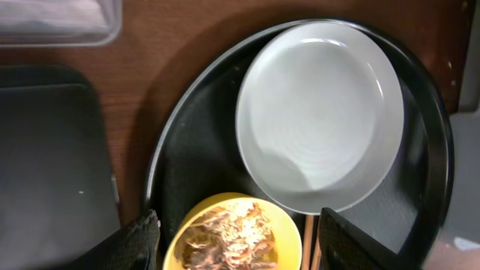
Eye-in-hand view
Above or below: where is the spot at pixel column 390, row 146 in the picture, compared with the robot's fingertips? above
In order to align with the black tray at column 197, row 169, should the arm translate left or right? left
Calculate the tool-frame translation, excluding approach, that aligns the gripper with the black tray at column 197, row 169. left 4.1 cm, down 6.0 cm
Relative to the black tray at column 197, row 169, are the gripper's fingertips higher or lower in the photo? lower
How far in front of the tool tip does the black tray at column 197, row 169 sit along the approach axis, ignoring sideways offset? about 12.5 cm
